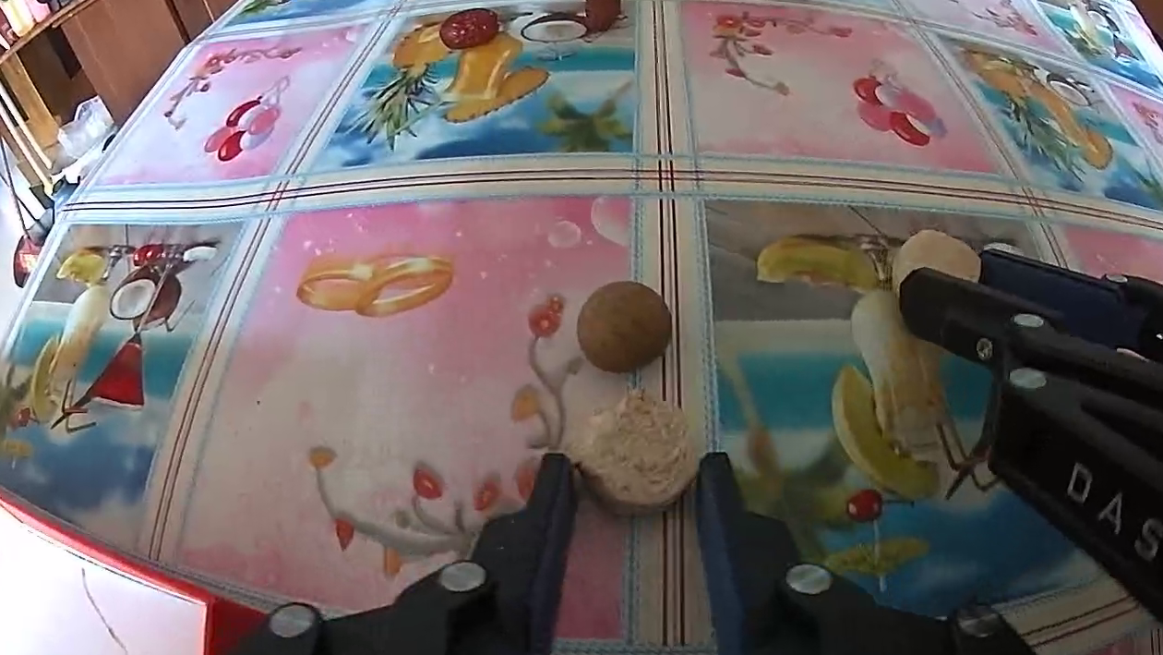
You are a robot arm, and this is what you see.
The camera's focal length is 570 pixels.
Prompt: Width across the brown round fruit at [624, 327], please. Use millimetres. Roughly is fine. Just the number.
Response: 22

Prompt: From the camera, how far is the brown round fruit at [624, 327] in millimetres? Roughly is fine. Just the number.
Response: 131

